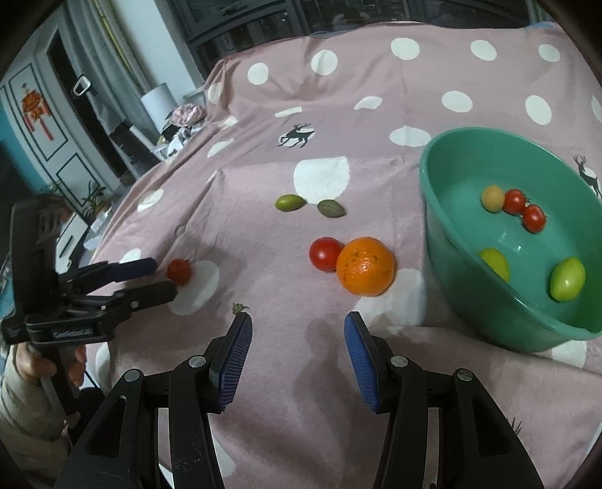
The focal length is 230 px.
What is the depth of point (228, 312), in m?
0.202
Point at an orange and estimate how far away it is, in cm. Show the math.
Location: (364, 263)
Edges: (343, 248), (388, 286)
Apparent size = sqrt((388 - 343)**2 + (286 - 248)**2) = 59 px
Physical size ~ 4.3 cm
Distance = focal length * physical size / apparent size = 230 * 4.3 / 59 = 16.8 cm
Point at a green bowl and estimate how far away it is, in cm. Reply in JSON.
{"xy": [477, 153], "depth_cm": 16.4}
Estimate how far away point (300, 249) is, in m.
0.225
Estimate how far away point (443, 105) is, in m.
0.326
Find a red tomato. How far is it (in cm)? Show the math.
Location: (324, 250)
Edges: (318, 269), (329, 237)
Apparent size = sqrt((329 - 318)**2 + (269 - 237)**2) = 34 px
Physical size ~ 2.8 cm
Distance = focal length * physical size / apparent size = 230 * 2.8 / 34 = 18.9 cm
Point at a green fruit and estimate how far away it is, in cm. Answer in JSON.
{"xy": [494, 258], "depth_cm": 11.9}
